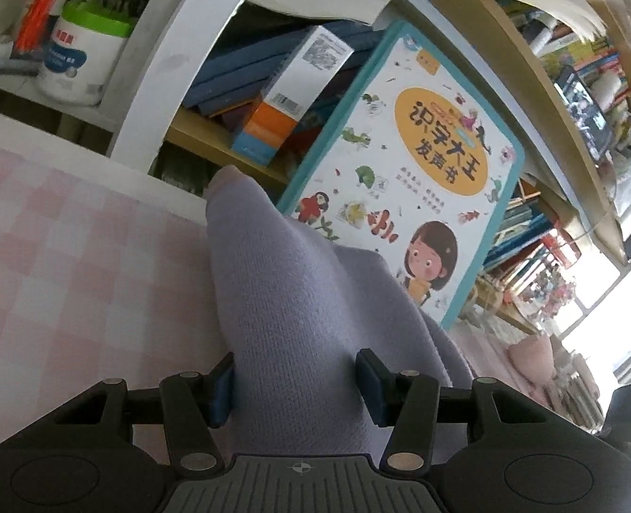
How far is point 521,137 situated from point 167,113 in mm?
585

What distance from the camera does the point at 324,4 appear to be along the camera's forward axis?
259 millimetres

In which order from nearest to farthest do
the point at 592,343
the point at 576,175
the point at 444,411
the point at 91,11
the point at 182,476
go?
the point at 182,476 → the point at 444,411 → the point at 91,11 → the point at 576,175 → the point at 592,343

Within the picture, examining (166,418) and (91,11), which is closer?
(166,418)

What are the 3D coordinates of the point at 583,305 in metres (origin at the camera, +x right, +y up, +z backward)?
(0.667, -0.112, -0.684)

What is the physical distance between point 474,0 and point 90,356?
0.421 metres

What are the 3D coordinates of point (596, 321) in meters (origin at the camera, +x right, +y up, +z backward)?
(0.715, -0.154, -0.674)

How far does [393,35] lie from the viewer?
30.7 cm

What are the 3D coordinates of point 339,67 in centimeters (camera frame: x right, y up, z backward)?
(2.3, 17.3, -29.1)

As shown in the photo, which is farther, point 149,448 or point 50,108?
point 50,108

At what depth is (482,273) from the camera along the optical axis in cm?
57.8

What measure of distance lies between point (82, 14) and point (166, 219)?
0.771ft

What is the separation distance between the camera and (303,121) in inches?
12.77

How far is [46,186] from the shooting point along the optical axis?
19.1 cm

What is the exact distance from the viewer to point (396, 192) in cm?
33.0

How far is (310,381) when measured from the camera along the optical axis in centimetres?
12.2

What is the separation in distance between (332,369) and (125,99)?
0.321 meters

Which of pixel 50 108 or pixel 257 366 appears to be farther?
pixel 50 108

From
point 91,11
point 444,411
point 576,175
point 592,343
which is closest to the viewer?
point 444,411

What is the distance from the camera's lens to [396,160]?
0.326 meters

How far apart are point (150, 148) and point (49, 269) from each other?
0.506ft

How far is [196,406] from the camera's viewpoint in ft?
0.253
